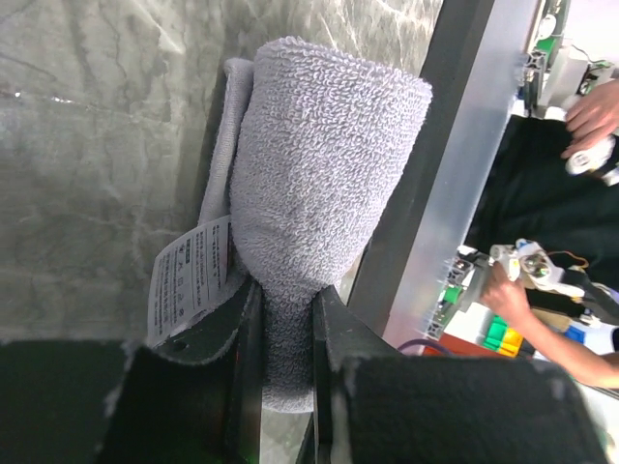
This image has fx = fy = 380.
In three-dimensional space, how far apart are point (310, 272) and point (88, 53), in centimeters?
Roughly 8.3 cm
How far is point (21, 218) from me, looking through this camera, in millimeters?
Roughly 87 mm
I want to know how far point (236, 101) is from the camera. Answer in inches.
Roughly 4.9 in
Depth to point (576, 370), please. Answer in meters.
Roughly 0.807 m
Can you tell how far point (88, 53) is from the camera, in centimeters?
Roughly 8.7 cm
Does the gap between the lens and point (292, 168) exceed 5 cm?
Yes
